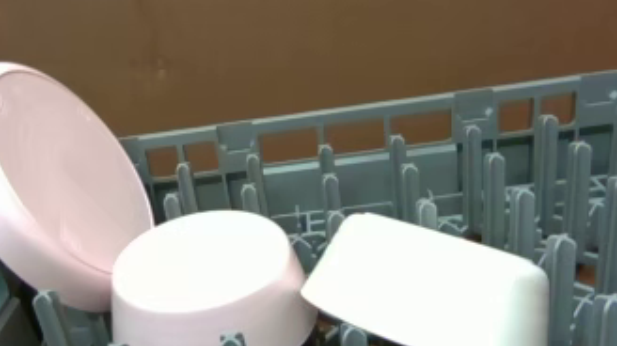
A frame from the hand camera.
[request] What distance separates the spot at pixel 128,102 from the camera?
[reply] It's 0.60m away.
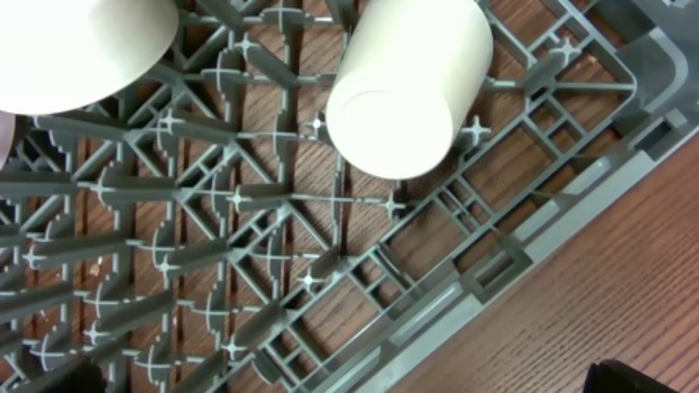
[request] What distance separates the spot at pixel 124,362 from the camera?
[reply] It's 0.35m away.
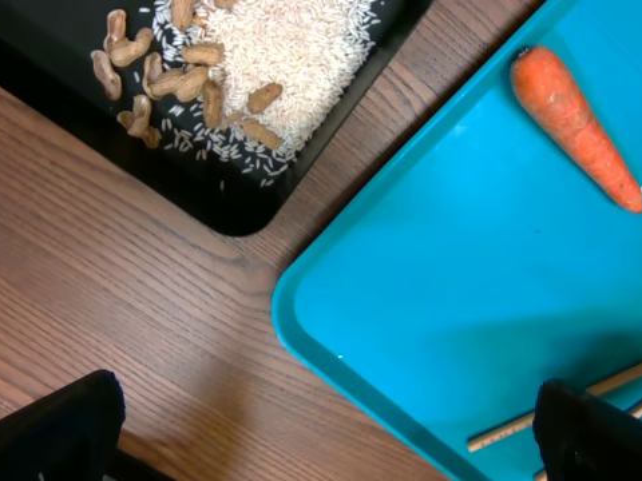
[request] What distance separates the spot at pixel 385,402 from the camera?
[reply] It's 0.33m away.
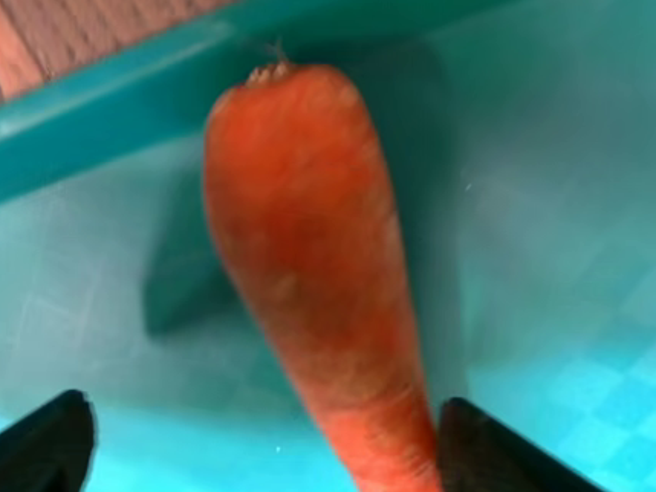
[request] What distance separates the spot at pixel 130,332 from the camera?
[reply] It's 0.11m away.
